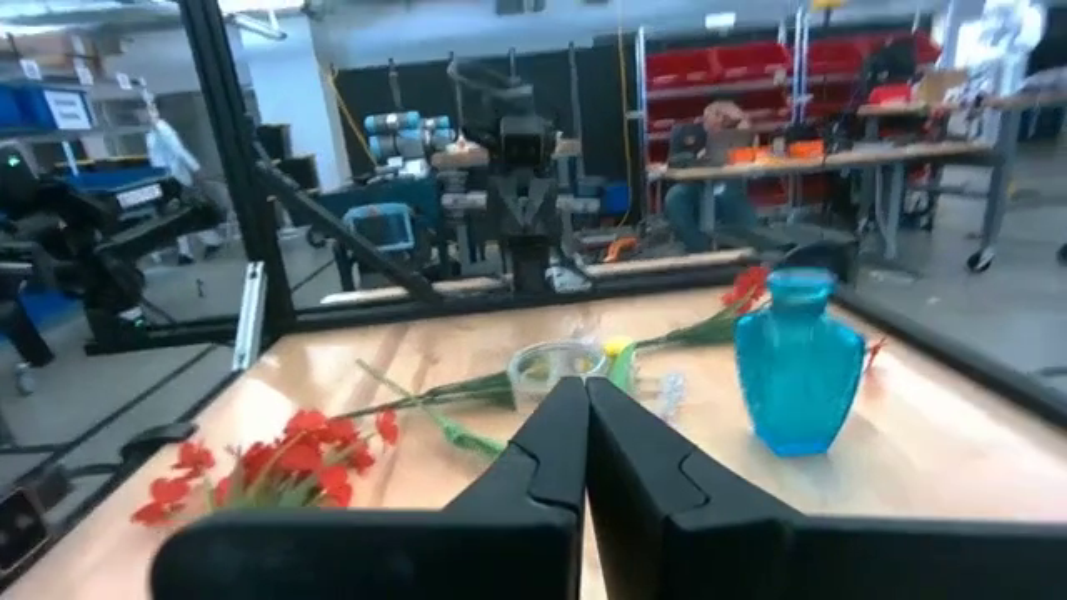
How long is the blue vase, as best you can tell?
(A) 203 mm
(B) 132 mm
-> B
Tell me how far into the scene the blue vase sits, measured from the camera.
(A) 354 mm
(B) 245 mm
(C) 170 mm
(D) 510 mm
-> A
